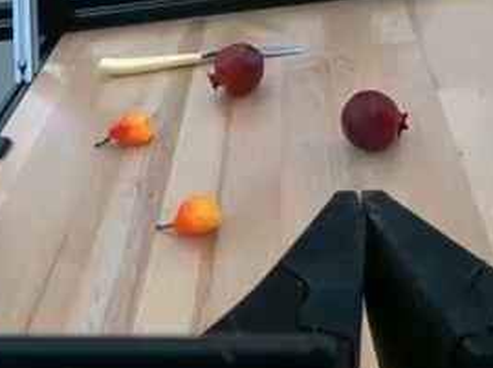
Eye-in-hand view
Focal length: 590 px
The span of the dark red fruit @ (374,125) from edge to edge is 4.5 cm.
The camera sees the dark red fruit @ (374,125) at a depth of 46.3 cm.
